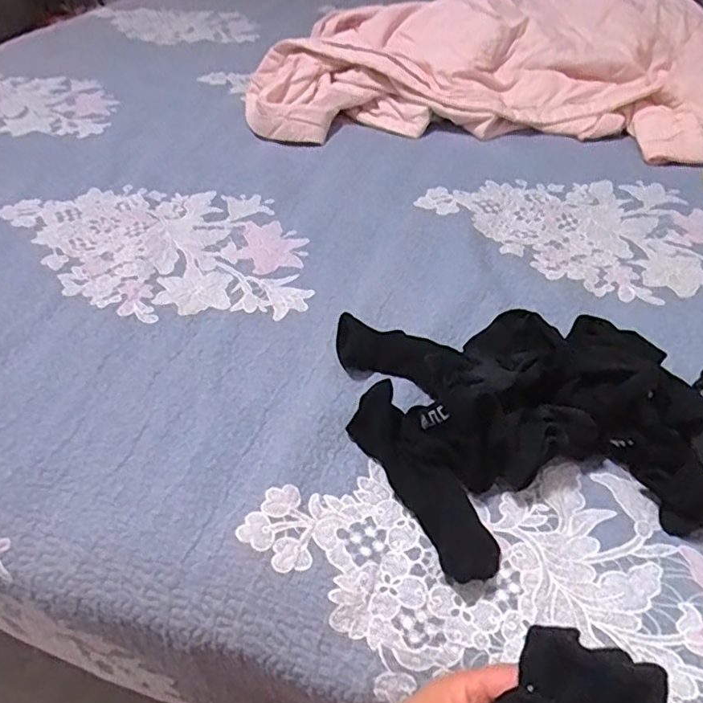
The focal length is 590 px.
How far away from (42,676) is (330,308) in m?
0.820

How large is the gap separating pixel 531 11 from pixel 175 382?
3.095ft

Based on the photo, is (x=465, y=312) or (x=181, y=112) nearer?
(x=465, y=312)

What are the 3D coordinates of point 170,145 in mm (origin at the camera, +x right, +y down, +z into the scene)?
(-296, -337, 970)

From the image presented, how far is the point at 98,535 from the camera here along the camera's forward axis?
0.499 m

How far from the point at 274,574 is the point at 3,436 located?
0.983ft

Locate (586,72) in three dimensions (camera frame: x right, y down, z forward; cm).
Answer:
(41.4, -49.0, 102.6)

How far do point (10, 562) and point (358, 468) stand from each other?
1.005 ft

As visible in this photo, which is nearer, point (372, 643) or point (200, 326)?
point (372, 643)

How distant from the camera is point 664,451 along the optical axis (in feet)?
1.615

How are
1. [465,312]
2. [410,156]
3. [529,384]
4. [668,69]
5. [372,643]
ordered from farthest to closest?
[668,69] > [410,156] > [465,312] > [529,384] > [372,643]

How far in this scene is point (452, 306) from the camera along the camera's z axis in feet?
2.260

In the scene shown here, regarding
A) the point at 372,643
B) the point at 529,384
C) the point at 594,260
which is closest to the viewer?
the point at 372,643

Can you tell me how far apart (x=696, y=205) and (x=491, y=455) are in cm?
58.9

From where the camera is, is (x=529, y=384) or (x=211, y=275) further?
(x=211, y=275)

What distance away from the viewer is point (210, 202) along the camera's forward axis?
0.872m

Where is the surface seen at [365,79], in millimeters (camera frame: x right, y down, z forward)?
(24, -472, 1018)

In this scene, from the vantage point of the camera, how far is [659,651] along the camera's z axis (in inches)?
16.30

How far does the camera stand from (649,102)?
3.154 feet

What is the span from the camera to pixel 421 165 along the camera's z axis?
3.093ft

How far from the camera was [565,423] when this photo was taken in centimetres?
50.7

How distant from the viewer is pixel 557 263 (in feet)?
2.470

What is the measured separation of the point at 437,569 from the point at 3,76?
121.8 centimetres
